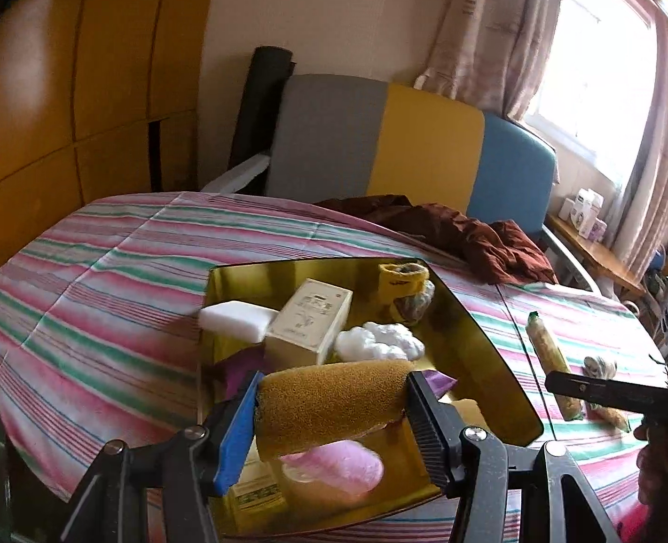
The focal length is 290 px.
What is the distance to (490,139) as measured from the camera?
2.929ft

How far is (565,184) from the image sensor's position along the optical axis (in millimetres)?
1107

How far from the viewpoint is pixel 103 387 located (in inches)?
7.86

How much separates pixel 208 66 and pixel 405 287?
54.30 inches

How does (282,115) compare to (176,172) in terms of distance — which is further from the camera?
(176,172)

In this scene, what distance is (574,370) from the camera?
1.044ft

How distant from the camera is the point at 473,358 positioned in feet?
0.938

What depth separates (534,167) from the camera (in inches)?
36.11

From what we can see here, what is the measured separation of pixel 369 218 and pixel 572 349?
0.511 metres

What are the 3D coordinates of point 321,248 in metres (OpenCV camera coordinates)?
(-0.020, -0.036, 0.466)

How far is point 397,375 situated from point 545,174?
126.9 cm

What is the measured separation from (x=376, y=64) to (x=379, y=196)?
2.344ft

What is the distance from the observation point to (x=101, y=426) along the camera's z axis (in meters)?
0.167

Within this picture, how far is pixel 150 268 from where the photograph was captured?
36.1 centimetres

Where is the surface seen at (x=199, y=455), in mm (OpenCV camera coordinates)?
(-37, 50, 61)

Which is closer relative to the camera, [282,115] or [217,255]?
[217,255]

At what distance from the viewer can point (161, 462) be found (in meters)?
0.058

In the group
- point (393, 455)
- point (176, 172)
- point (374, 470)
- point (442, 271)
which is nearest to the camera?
point (374, 470)

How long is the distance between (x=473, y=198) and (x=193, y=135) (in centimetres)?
126.1

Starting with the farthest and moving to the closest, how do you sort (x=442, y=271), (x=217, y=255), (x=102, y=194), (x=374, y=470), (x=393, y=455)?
(x=102, y=194) → (x=442, y=271) → (x=217, y=255) → (x=393, y=455) → (x=374, y=470)

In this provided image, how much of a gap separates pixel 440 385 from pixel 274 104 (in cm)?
112.0

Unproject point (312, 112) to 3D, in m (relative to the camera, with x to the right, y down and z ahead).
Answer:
(-0.074, -0.564, 0.907)

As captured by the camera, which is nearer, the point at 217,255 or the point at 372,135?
the point at 217,255
